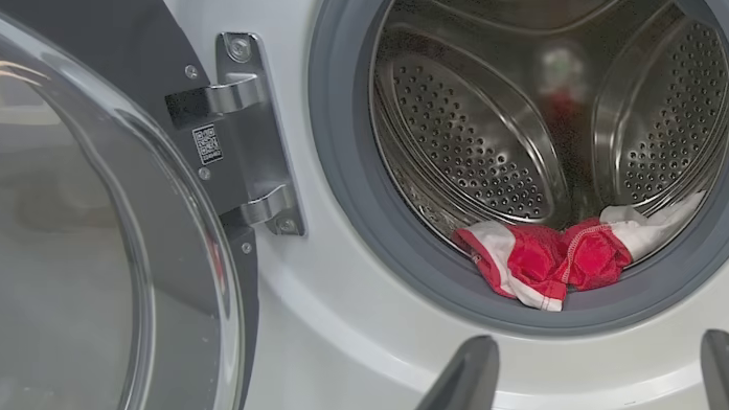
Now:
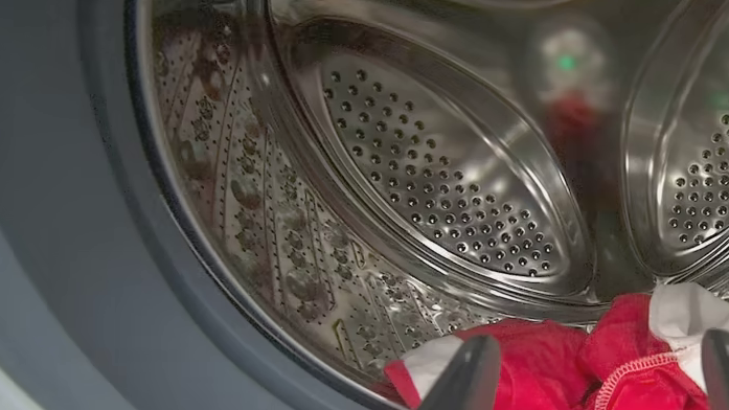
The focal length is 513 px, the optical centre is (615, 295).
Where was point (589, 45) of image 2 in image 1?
[573, 59]
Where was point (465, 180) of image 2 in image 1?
[485, 145]
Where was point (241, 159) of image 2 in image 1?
hidden
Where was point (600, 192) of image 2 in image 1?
[577, 159]
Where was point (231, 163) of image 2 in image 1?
hidden
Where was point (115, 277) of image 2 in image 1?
[367, 152]
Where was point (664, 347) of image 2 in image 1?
[606, 227]
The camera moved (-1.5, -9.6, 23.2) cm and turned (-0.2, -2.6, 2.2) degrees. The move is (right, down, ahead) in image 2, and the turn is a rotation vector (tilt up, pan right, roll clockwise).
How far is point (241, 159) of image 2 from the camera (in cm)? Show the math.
In image 1: hidden, so can't triangulate
Depth by eye ≈ 37.0 cm
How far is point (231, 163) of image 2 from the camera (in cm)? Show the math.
In image 1: hidden, so can't triangulate
Depth by eye ≈ 35.9 cm
